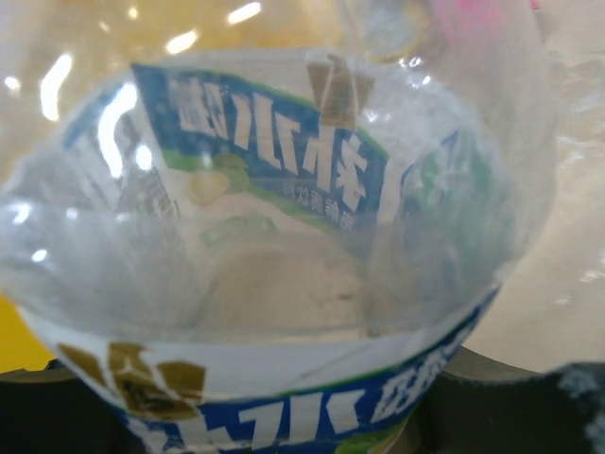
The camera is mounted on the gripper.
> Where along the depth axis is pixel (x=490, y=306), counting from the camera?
It's roughly 222 millimeters from the lens.
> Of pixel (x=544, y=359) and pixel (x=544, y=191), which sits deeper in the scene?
Pixel (x=544, y=191) is further.
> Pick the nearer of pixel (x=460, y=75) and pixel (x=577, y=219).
That would be pixel (x=577, y=219).
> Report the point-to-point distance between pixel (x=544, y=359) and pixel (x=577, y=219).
Just about 82 millimeters.
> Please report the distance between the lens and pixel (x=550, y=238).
Roughly 215 millimeters from the viewpoint.
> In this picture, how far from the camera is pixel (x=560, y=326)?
Estimated at 198 millimeters.
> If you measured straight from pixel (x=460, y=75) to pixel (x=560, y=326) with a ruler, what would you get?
I'd say 187 millimeters.
